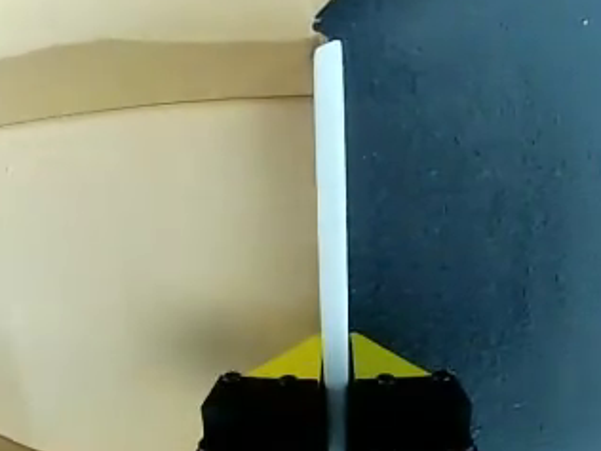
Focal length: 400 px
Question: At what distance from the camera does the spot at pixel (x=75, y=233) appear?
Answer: 11.1 cm.

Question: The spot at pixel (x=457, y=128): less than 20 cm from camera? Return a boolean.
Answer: True

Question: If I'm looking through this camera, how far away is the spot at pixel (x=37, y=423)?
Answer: 12.2 cm.

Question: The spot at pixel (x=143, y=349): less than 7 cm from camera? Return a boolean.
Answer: False

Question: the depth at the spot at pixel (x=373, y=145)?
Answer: 10.6 cm.

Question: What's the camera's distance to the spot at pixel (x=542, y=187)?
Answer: 10.3 cm.

